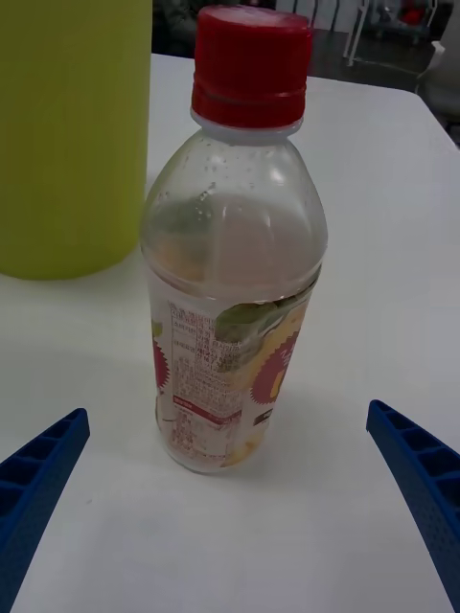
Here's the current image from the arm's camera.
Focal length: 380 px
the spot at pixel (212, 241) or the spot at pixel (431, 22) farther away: the spot at pixel (431, 22)
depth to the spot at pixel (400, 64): 327.9cm
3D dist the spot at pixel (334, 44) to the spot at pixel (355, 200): 418.4cm
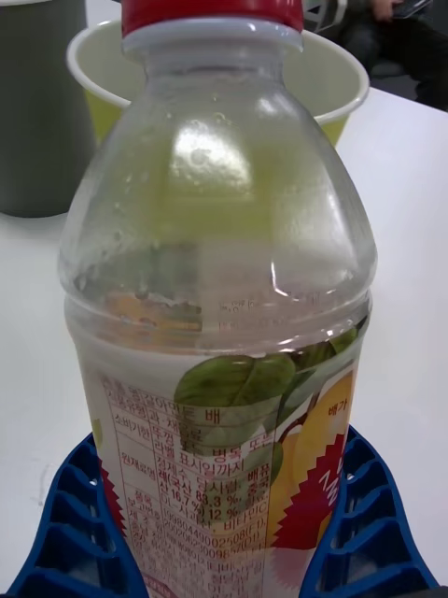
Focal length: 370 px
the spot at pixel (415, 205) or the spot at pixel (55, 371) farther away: the spot at pixel (415, 205)
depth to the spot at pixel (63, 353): 34.5cm
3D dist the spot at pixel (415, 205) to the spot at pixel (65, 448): 53.0cm
